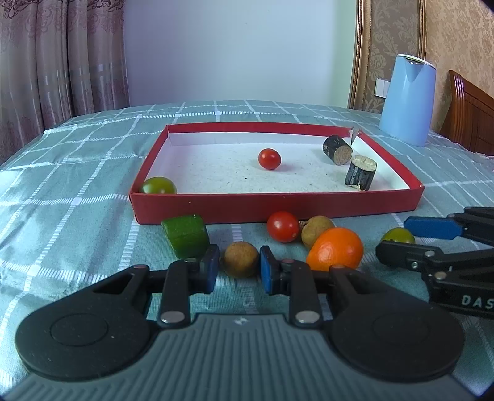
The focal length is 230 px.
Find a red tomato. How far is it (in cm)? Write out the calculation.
Position in the image: (269, 158)
Endpoints: (258, 159), (281, 159)
Span in the image = 281 - 258 = 23 px
Physical span ~ 2.8 cm
Distance = focal length * physical span / span in the image = 230 * 2.8 / 23 = 28.0 cm
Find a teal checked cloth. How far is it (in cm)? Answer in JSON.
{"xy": [77, 216], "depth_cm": 19.3}
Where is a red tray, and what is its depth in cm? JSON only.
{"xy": [278, 205], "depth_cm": 18.7}
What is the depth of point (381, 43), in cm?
74.8
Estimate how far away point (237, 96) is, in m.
1.111
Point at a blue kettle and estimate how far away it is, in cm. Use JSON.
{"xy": [408, 99], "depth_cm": 42.1}
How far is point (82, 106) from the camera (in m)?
0.790
